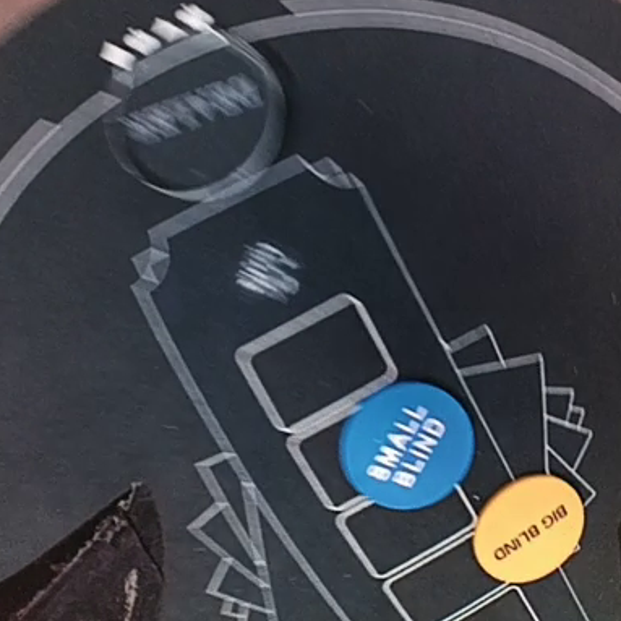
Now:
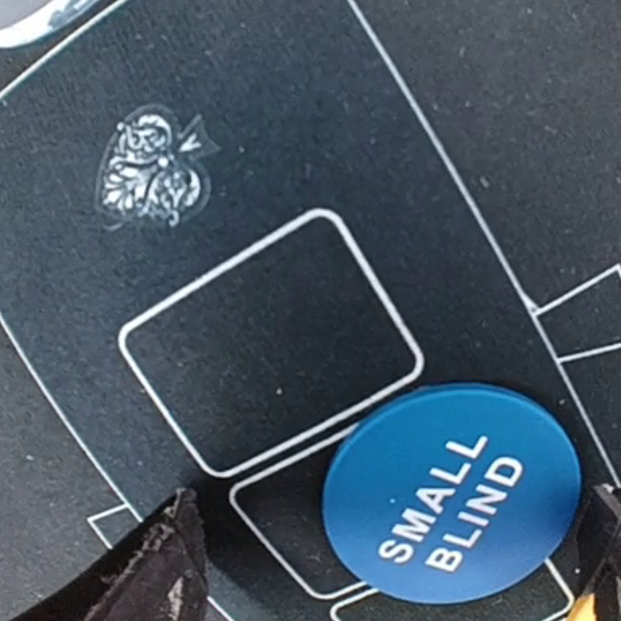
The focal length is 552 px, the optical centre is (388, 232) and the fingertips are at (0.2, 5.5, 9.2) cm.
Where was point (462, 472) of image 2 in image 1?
[414, 427]
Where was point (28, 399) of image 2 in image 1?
[169, 390]
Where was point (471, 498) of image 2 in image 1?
[419, 442]
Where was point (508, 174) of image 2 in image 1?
[434, 281]
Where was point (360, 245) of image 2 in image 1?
[365, 313]
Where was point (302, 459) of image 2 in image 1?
[333, 423]
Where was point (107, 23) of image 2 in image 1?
[247, 198]
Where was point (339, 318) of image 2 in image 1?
[353, 347]
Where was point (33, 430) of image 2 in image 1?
[168, 410]
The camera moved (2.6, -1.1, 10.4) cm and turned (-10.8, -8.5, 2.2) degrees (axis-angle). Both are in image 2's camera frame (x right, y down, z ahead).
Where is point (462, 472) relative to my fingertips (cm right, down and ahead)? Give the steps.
In image 1: (414, 427)
Lens distortion: large, but it mostly cancels out here
With the camera's turn undone = (414, 427) rotated by (10.8, 8.5, -2.2) degrees = (500, 316)
Parallax in y = 316 - 472 = -156 px
Pixels from centre = 316 - 232 = 84 px
Depth = (focal length × move down - pixels from centre × move ahead) / parallax = (552 × (-1.1) - 84 × 10.4) / (-156) = (-607.2 - 873.6) / (-156) = -1480.8 / (-156) = 9.5 cm
Right of the camera ≈ 1.4 cm
Down from the camera ≈ 4.4 cm
Offset = (right, down, depth) - fingertips = (1.4, 4.4, 9.5) - (0.2, 5.5, 9.2) = (1.2, -1.1, 0.3) cm
If I closed now, would that point be between the fingertips? maybe
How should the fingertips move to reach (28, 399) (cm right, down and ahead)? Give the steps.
In image 1: (169, 390)
Lens distortion: too large to triangulate
Estimated depth ≈ 8.8 cm
Right of the camera ≈ -7.0 cm
Down from the camera ≈ 3.3 cm
Offset = (right, down, depth) - fingertips = (-7.0, 3.3, 8.8) - (0.2, 5.5, 9.2) = (-7.2, -2.2, -0.4) cm
If I closed now, would that point be between the fingertips? no
